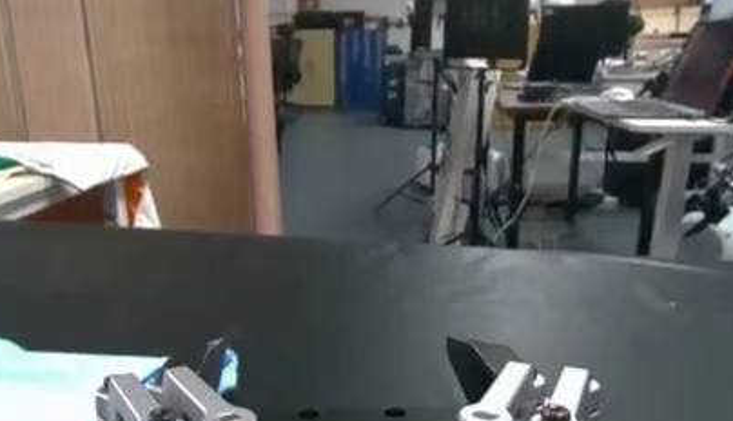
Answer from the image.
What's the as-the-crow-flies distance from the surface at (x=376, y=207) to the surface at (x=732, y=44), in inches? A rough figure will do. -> 88
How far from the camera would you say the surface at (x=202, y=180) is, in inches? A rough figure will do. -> 82
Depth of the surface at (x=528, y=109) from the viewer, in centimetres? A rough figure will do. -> 221
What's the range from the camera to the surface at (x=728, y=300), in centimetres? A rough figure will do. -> 56
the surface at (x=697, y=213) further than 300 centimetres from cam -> no
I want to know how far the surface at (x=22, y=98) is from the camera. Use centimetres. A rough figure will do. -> 213
